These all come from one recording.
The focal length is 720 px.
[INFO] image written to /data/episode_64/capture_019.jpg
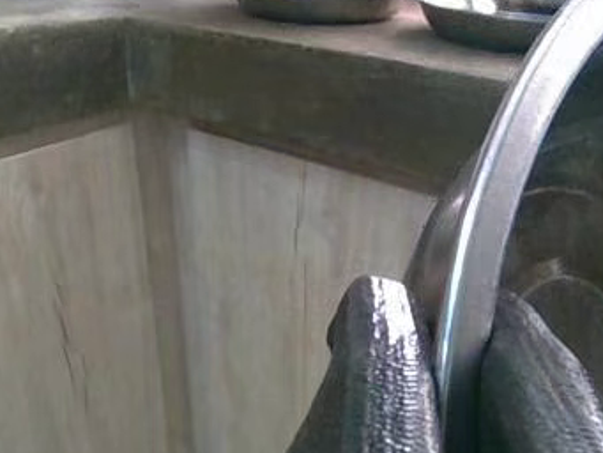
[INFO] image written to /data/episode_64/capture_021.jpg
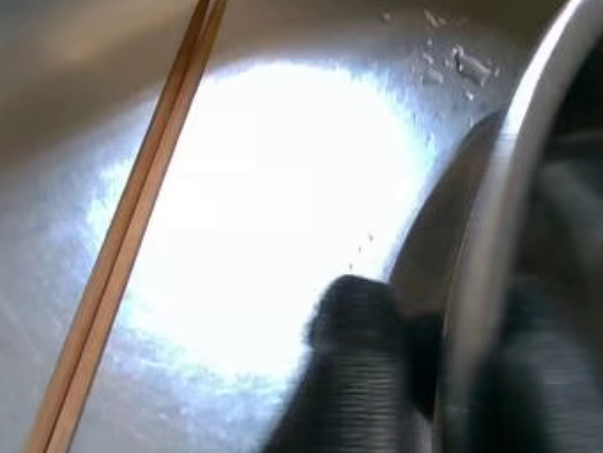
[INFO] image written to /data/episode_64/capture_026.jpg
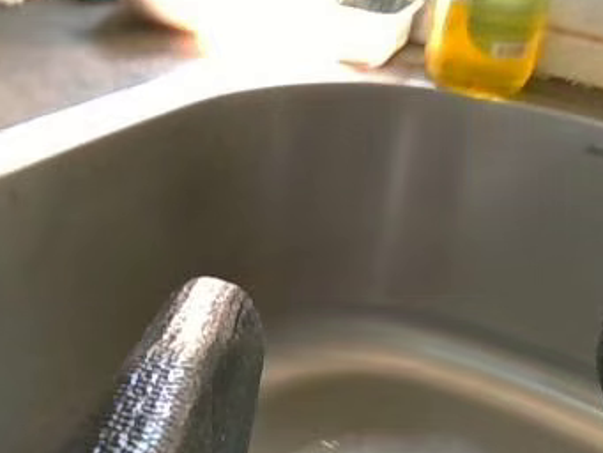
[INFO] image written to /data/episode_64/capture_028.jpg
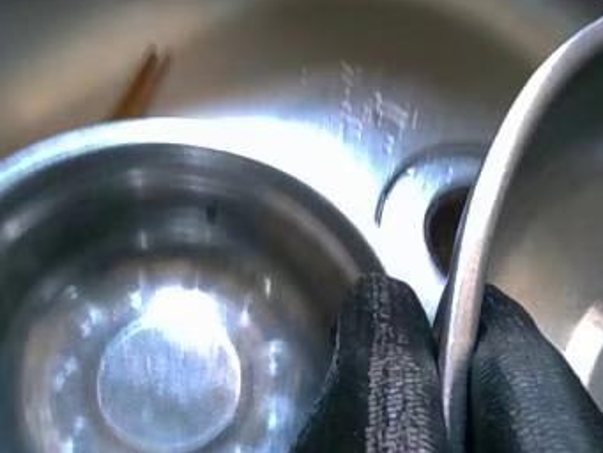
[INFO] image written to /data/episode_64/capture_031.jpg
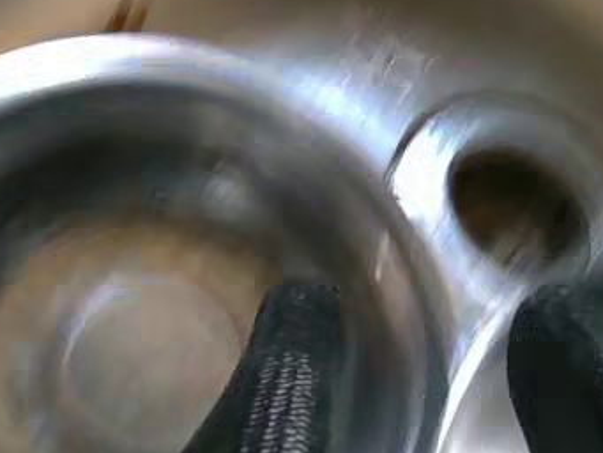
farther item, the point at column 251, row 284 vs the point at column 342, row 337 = point at column 251, row 284
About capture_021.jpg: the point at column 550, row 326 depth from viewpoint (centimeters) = 7.6
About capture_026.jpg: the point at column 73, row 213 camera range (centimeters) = 32.4
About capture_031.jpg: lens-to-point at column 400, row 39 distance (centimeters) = 30.0
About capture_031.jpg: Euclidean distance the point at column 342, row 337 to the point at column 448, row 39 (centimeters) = 24.7
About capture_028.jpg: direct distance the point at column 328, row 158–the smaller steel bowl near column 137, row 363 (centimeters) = 12.1
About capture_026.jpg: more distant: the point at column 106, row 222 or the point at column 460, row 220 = point at column 460, row 220
